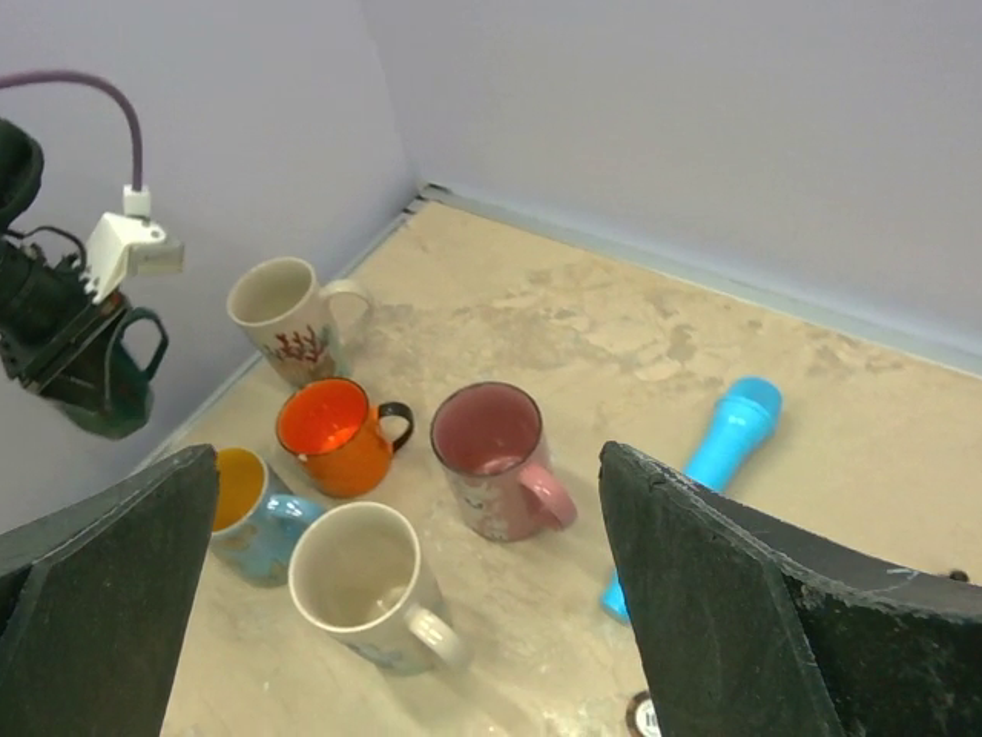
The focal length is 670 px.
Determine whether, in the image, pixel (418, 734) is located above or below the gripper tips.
below

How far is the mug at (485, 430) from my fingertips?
roughly 39.3 centimetres

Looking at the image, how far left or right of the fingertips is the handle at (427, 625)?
1.3 centimetres right

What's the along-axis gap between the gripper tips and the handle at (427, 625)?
roughly 9.2 centimetres

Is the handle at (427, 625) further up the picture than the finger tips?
no

